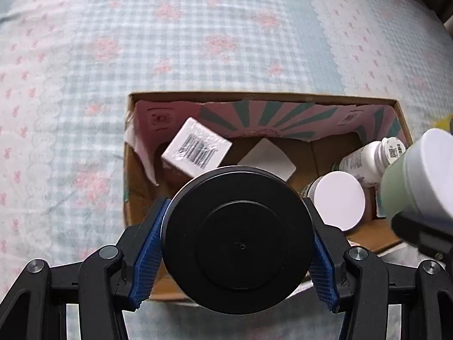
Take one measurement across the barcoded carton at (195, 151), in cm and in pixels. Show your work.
Actual span ≈ 4.1 cm
Edge pixels: (182, 172), (209, 129)
Apparent span = √((209 − 182)² + (172 − 129)²) = 51 px
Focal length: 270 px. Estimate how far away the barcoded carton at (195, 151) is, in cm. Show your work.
Depth = focal length × actual span / apparent span = 270 × 4.1 / 51 = 21.7 cm
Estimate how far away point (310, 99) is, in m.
0.262
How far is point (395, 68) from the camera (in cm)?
46.1
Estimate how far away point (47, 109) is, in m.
0.284
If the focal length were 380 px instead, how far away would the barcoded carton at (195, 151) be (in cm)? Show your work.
Depth = focal length × actual span / apparent span = 380 × 4.1 / 51 = 30.5 cm
